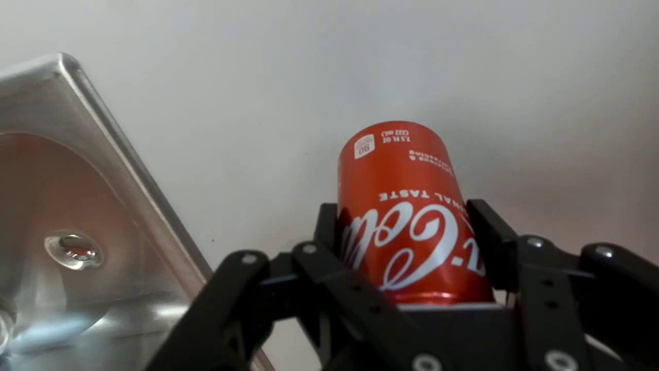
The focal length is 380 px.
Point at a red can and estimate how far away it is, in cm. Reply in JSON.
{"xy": [408, 242], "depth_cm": 12.5}
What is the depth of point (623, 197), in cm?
25.9
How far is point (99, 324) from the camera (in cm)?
49.9
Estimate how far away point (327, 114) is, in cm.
23.0
